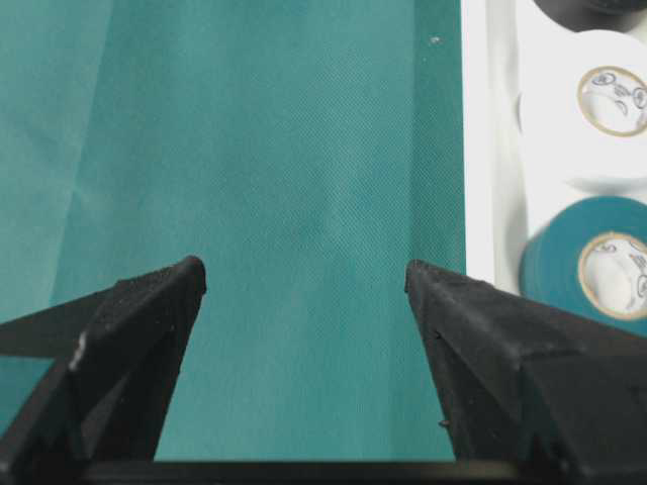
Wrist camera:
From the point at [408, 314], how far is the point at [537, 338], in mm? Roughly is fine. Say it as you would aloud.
one hundred eighty-one millimetres
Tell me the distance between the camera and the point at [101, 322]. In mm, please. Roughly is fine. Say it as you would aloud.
one hundred one millimetres
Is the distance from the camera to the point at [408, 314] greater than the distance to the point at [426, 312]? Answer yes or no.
yes
